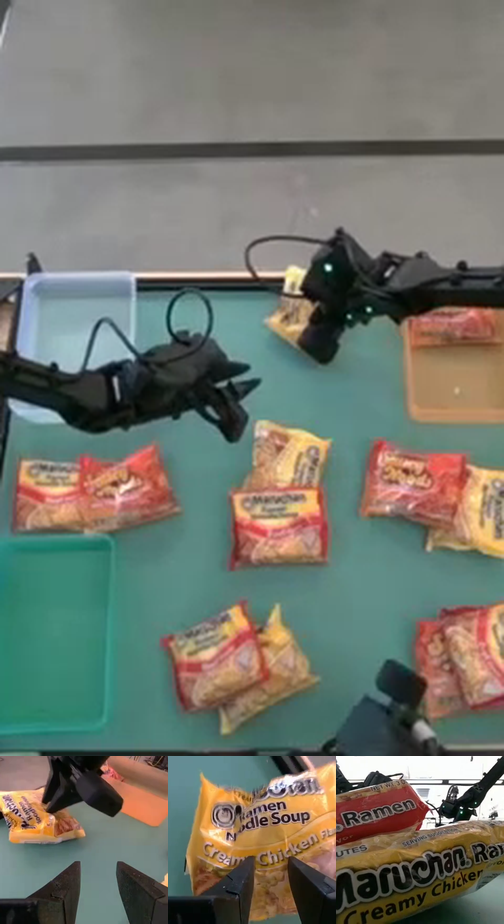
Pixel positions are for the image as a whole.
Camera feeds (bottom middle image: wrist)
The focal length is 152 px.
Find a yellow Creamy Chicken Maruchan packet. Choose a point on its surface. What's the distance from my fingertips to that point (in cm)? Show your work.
Where the fingertips would meet: at (275, 865), depth ≈ 10.9 cm
Yellow Creamy Chicken Maruchan packet: at (270, 826), depth ≈ 10.6 cm
Ahead = object depth - fingertip depth = 10.6 - 10.9 = -0.3 cm
Right of the fingertips ≈ -0.4 cm
Down from the fingertips ≈ -2.8 cm
Total distance = √(ahead² + right² + down²) = √((-0.3)² + (-0.4)² + (-2.8)²) = 2.8 cm
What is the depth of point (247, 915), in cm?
7.8
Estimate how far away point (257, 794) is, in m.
0.117
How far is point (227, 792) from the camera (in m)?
0.118
